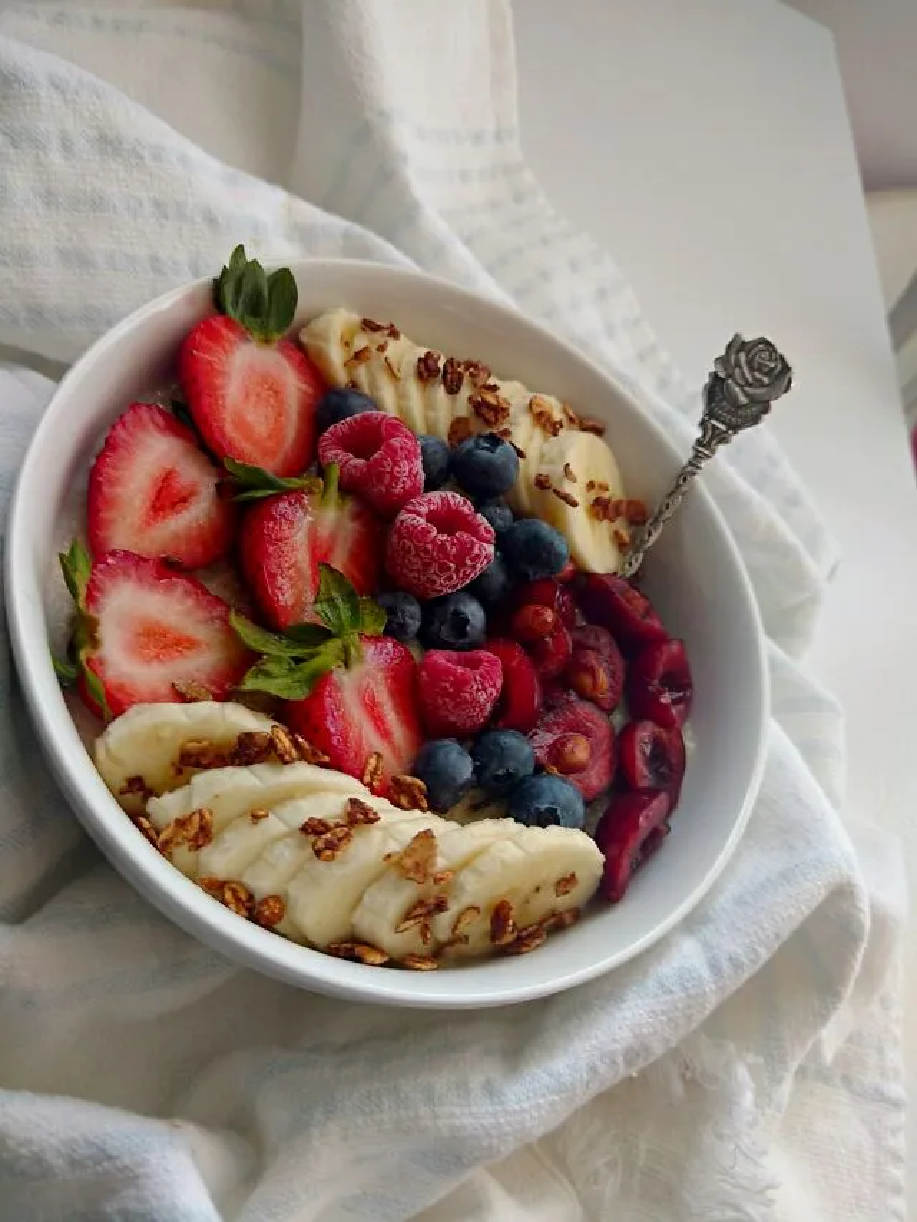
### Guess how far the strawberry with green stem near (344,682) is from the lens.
Roughly 38.1 centimeters

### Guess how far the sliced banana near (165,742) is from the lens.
Roughly 36.0 centimeters

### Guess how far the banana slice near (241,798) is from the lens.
Roughly 35.7 centimeters

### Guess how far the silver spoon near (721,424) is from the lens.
Roughly 42.0 centimeters

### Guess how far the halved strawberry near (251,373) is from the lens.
Roughly 41.3 centimeters

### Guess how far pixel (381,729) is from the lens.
Roughly 38.6 centimeters

